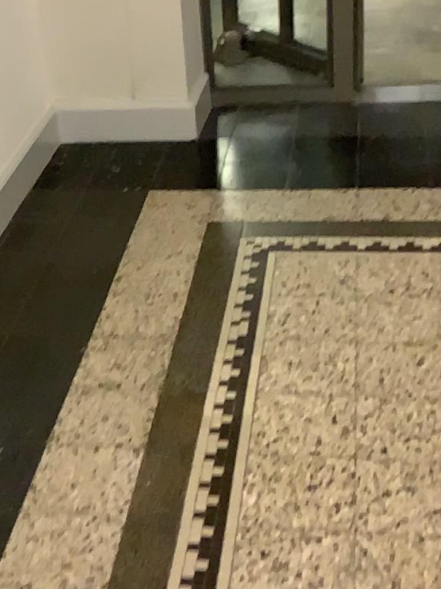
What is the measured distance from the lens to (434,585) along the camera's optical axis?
1.91m

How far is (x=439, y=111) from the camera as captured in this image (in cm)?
372

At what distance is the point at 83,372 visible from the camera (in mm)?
2485

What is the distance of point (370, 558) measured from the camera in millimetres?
1967

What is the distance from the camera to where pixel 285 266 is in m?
2.88

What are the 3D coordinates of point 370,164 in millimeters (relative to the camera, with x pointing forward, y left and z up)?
(3459, -455, 394)

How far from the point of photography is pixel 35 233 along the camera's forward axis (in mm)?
3089

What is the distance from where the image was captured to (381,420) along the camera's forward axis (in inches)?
90.8

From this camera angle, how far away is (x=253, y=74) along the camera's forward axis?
151 inches

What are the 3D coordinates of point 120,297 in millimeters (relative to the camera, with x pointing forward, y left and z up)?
(2764, 245, -9)

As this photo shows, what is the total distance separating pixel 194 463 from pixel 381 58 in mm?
2466

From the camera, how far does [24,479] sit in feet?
7.13

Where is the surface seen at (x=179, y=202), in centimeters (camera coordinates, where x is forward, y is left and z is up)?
(323, 12, 26)
